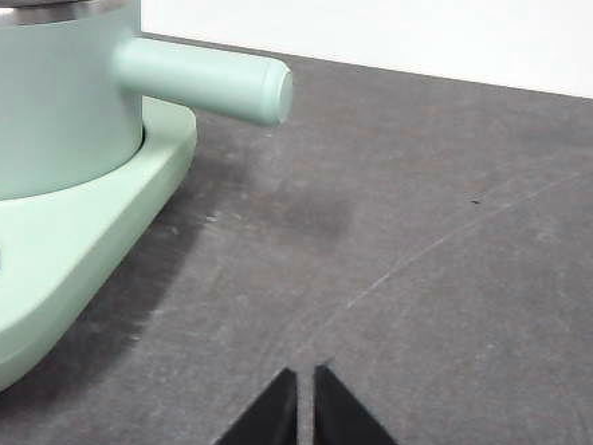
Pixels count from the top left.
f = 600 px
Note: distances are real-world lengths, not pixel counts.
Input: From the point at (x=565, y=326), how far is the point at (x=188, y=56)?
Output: 24.6 centimeters.
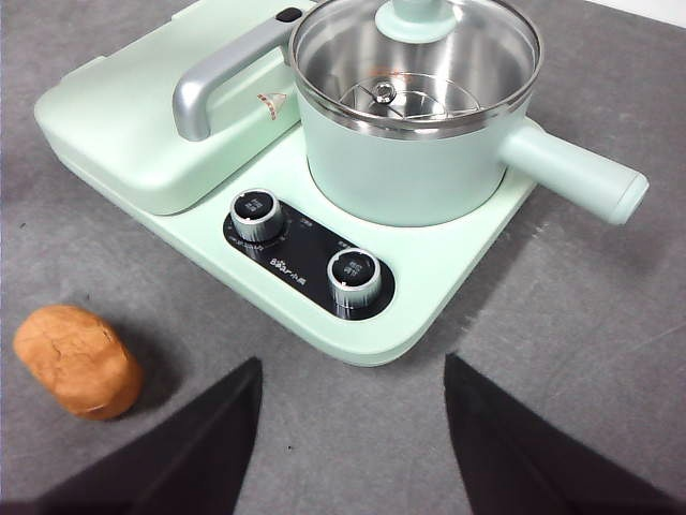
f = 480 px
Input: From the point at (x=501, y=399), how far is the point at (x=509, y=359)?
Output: 25.7 centimeters.
